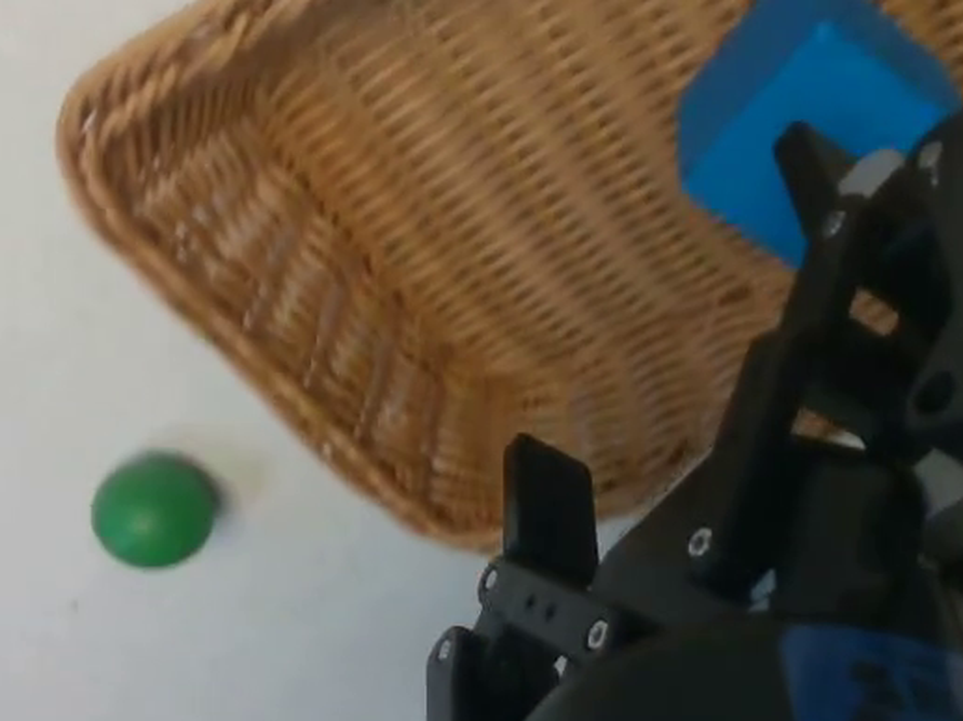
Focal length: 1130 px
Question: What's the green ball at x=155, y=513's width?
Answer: about 0.044 m

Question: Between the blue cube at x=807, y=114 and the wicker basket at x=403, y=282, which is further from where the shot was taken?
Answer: the wicker basket

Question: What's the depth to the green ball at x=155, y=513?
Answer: about 0.420 m

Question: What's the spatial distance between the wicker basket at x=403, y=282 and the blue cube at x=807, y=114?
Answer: about 0.151 m

